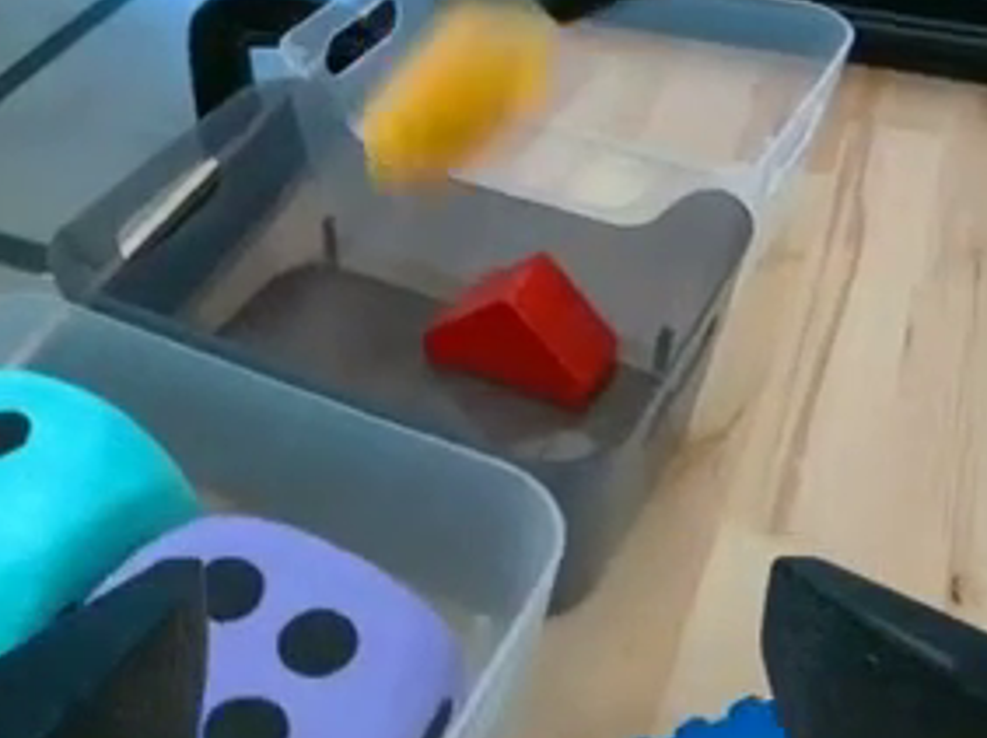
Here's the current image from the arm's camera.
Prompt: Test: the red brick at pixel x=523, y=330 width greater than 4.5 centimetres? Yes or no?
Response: Yes

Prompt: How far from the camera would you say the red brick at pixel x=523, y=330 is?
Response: 39.4 centimetres

